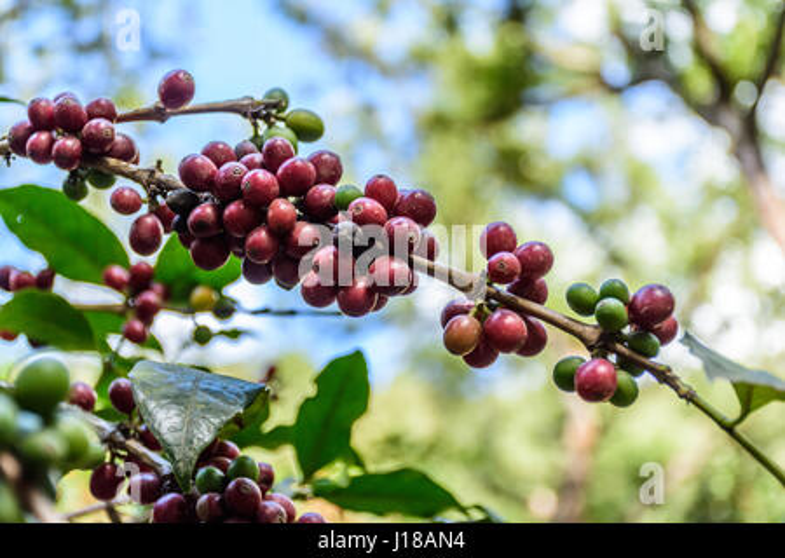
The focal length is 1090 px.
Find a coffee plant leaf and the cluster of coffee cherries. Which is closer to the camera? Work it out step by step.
Coffee plant leaf: at (389, 494), depth ≈ 44.1 cm
Cluster of coffee cherries: at (211, 480), depth ≈ 33.0 cm
Comparison: 33.0 < 44.1
Closer: cluster of coffee cherries
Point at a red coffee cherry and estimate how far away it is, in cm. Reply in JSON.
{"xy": [651, 306], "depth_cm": 33.0}
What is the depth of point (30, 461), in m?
0.23
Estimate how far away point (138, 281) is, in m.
0.46
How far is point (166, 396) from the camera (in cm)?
31.9
